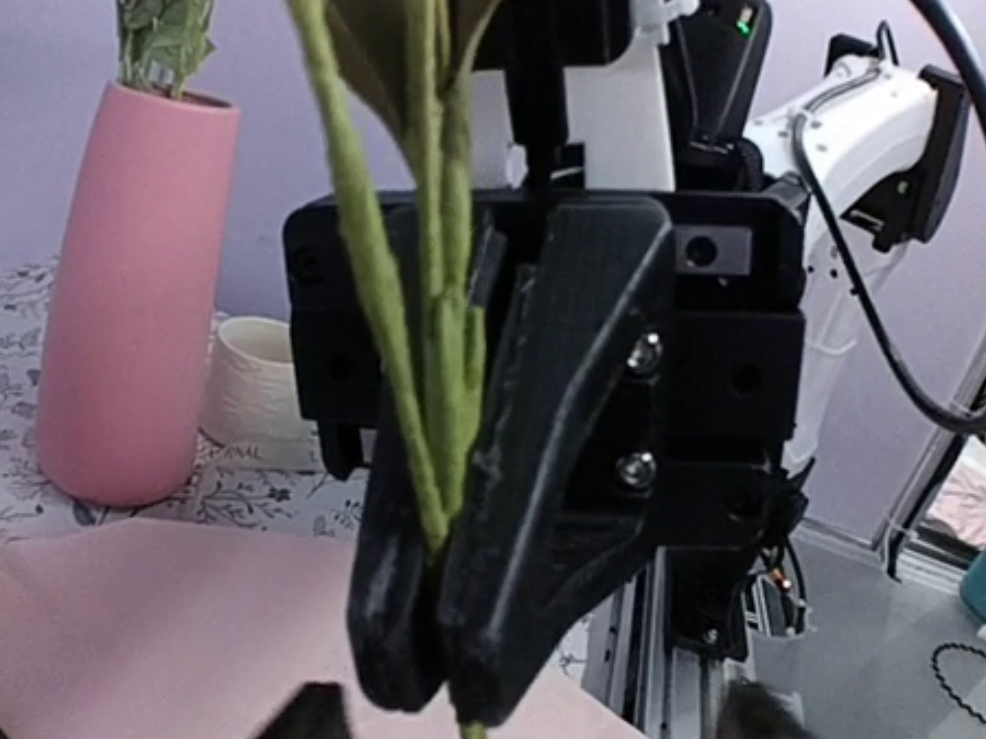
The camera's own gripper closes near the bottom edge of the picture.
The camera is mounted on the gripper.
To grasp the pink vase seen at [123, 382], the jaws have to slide left.
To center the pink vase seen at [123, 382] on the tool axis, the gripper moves 0.25 m to the left and 0.11 m down.
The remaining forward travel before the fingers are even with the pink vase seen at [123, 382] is 0.30 m.
